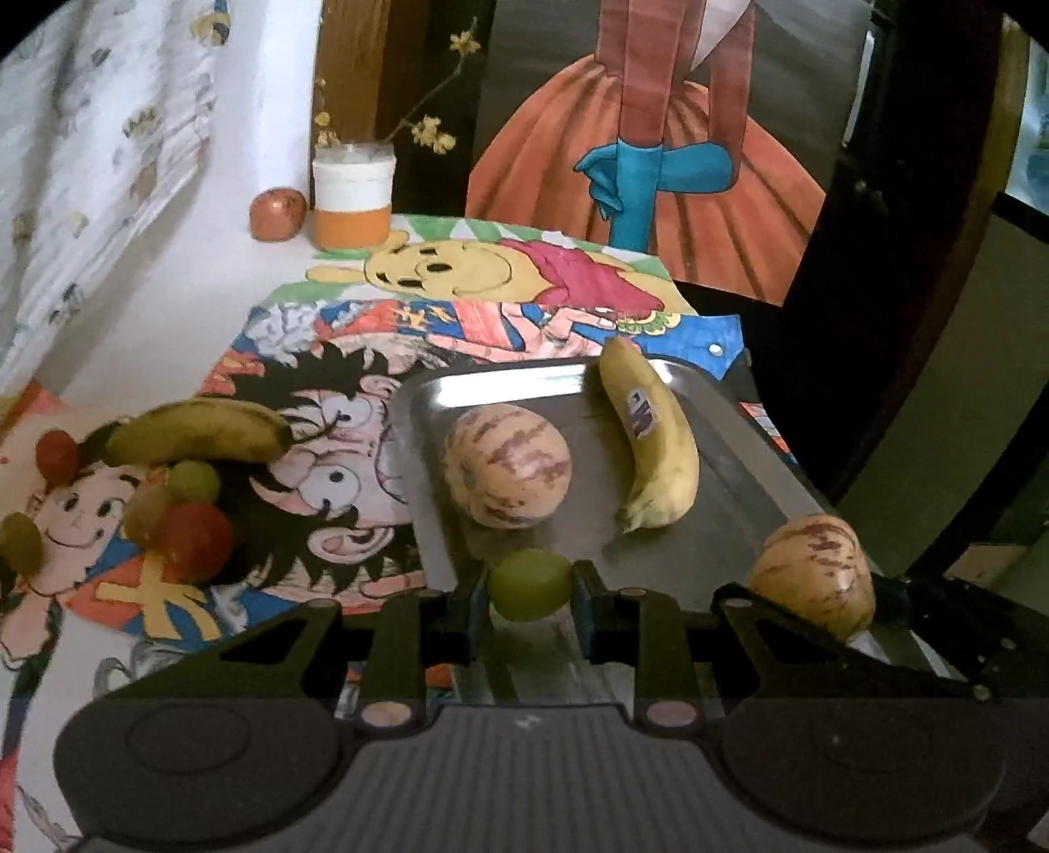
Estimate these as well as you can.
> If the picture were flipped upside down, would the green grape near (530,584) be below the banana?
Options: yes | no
no
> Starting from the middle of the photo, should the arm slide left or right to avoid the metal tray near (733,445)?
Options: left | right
left
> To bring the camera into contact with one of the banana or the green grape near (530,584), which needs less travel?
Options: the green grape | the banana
the green grape
